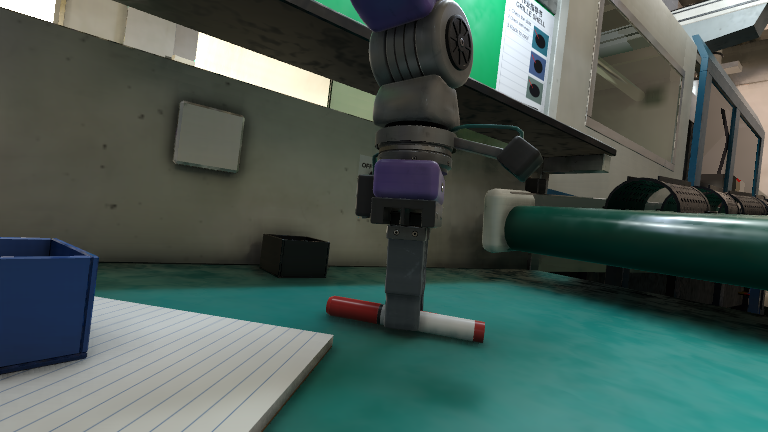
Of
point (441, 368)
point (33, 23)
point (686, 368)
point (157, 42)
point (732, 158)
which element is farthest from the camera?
point (157, 42)

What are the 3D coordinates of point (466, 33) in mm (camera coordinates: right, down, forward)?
(68, -150, 311)

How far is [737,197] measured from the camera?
1.082 metres

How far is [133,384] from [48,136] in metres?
0.390

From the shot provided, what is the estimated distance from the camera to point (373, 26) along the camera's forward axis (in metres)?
0.307

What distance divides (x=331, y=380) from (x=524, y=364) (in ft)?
0.475

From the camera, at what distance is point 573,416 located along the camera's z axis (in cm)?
20.0

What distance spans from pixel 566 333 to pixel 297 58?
0.479 metres

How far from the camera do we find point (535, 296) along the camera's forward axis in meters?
0.578

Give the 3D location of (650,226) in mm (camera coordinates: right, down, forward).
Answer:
(359, 14, 509)

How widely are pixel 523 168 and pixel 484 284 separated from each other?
1.302ft

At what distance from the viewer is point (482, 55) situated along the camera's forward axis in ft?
2.760

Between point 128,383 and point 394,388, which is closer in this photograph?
point 128,383

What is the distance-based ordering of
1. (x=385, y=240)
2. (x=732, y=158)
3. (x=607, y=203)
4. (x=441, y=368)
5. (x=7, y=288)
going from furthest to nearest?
(x=732, y=158), (x=607, y=203), (x=385, y=240), (x=441, y=368), (x=7, y=288)

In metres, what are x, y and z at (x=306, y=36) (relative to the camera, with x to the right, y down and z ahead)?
(-0.094, -0.218, 0.459)

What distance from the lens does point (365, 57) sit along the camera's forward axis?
19.66 inches

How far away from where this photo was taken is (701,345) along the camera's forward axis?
39.0 centimetres

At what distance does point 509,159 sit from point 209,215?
407mm

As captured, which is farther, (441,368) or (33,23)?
(33,23)

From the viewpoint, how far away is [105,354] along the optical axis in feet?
0.625

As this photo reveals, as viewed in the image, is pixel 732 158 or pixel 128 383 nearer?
pixel 128 383

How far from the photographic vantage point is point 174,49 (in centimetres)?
570.8

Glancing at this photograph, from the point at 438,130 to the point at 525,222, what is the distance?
0.416m
